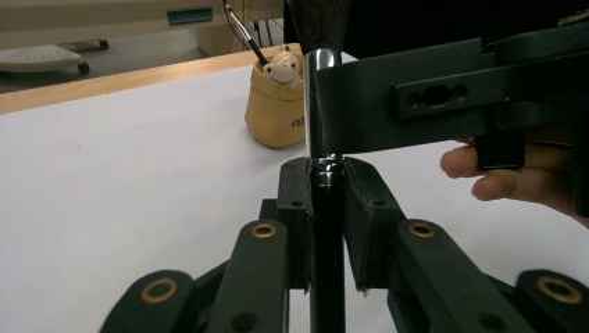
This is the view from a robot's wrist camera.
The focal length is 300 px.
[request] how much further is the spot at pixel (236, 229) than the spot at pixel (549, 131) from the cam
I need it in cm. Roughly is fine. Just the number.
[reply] 10
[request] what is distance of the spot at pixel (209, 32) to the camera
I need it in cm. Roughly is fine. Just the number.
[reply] 182
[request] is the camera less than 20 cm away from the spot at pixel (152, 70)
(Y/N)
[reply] N
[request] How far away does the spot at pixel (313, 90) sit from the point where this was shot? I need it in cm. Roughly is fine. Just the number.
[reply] 9
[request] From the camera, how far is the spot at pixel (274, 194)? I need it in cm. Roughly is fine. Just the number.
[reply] 28
